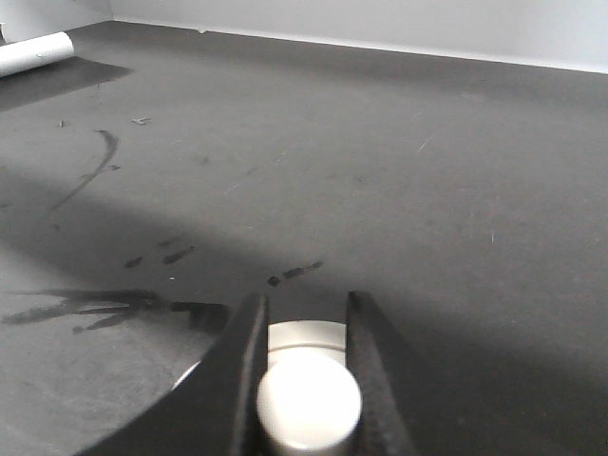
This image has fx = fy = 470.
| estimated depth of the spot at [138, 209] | 0.36 m |
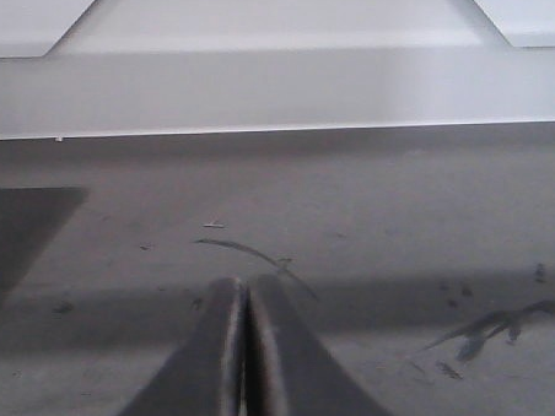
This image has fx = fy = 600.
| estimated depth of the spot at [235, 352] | 0.09 m |
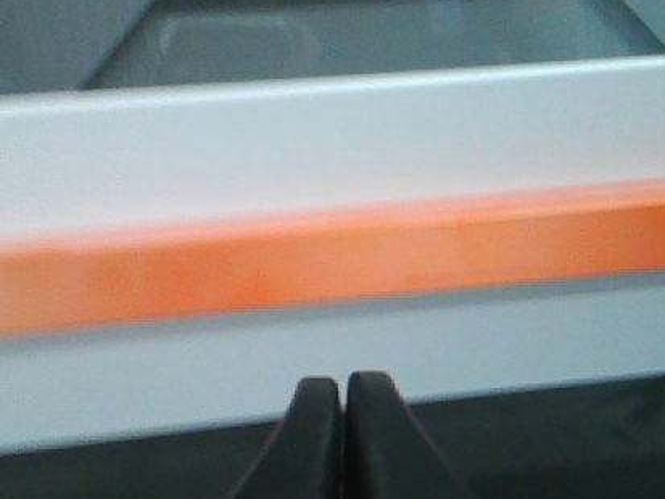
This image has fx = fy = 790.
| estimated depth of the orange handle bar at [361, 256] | 0.22 m |
